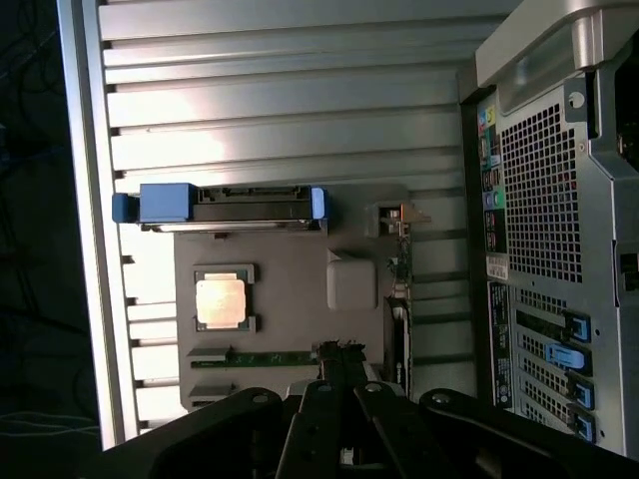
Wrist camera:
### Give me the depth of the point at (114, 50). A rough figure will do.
36 centimeters, roughly.

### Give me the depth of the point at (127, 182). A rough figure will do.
37 centimeters, roughly.

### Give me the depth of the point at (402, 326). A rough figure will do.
29 centimeters, roughly.

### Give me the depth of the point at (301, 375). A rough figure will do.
37 centimeters, roughly.

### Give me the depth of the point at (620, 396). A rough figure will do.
21 centimeters, roughly.

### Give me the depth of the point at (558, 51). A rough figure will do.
23 centimeters, roughly.

